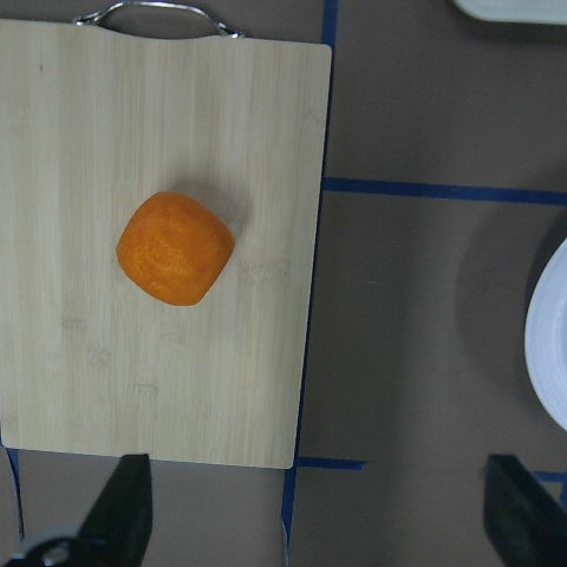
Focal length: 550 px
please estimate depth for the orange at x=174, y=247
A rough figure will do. It's about 12 inches away.
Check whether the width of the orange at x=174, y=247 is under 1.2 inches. No.
